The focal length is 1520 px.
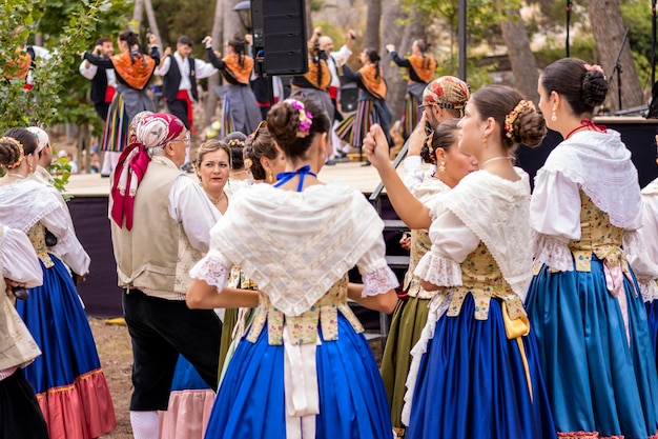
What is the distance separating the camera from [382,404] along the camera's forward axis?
4.70 meters

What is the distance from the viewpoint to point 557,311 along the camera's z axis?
18.7 feet

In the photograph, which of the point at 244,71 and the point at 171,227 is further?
the point at 244,71

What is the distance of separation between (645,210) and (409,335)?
1.23 m

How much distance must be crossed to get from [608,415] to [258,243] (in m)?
1.81

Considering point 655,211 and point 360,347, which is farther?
point 655,211

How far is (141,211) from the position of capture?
641 cm

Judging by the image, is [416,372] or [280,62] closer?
[416,372]

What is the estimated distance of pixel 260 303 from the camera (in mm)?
4674

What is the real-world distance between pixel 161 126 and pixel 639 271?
210 cm

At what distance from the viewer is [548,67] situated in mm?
5791

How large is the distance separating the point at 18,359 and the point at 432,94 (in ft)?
7.00

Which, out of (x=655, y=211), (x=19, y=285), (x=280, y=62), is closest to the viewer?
(x=19, y=285)

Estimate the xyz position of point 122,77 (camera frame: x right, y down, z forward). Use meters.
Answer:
(-2.37, -1.63, 17.46)

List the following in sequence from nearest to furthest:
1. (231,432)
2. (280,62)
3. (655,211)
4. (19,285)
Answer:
(231,432)
(19,285)
(655,211)
(280,62)

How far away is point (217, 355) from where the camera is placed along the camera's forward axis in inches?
258

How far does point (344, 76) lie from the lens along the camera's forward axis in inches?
798

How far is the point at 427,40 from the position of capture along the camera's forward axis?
3088 centimetres

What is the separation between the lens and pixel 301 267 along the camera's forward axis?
4.49m

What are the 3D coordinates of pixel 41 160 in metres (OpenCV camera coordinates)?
(-1.49, -0.30, 7.89)

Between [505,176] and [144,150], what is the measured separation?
2010mm

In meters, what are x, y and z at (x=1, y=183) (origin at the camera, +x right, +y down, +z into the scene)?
(-1.60, -0.17, 7.44)

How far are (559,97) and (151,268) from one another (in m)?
1.87
